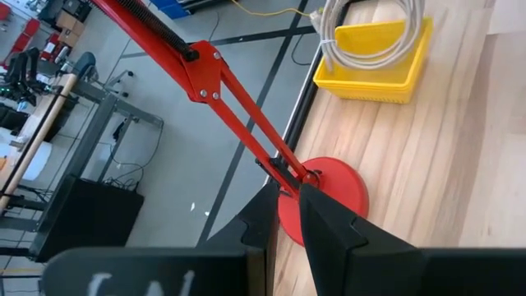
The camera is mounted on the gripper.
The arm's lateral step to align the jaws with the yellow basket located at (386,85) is 156 mm right.
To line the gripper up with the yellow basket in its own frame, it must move 16 mm up.
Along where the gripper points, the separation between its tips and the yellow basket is 278 mm.
